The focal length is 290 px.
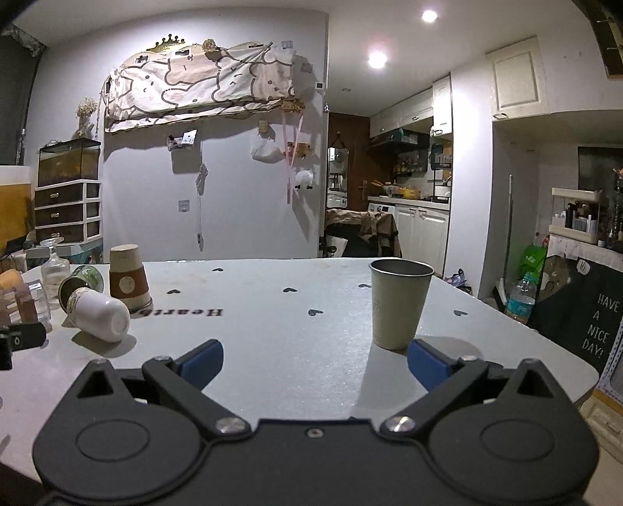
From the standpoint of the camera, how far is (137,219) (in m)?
1.207

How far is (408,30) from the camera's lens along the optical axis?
4.024 feet

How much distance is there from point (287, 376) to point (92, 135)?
1555 mm

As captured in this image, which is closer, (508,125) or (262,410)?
(262,410)

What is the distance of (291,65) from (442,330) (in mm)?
1312

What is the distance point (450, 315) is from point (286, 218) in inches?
41.06

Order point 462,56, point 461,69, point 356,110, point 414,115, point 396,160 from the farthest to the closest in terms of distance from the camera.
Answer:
point 396,160 → point 356,110 → point 414,115 → point 461,69 → point 462,56

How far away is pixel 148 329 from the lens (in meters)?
0.366

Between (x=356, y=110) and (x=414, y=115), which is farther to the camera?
(x=356, y=110)

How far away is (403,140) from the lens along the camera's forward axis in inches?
109.18

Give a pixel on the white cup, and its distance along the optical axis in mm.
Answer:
[99, 313], 291 mm

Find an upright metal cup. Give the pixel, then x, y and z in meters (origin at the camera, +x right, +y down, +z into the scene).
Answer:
(399, 304), at (0.096, 0.040, 0.330)

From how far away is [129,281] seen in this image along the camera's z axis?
413mm

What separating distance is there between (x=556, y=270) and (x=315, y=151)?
1.403m

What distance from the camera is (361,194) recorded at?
357.6 centimetres

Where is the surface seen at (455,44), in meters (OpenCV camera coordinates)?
(0.868, -1.421, 1.253)

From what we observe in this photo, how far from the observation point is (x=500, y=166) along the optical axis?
1465mm

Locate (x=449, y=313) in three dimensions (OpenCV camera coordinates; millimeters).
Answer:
(229, 75, 463)

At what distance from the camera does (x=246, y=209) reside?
1.322 meters
